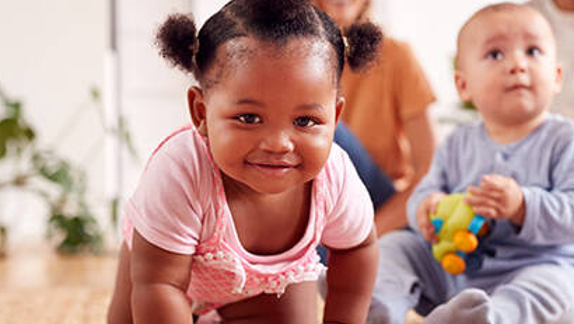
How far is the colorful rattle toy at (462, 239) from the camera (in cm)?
124.3
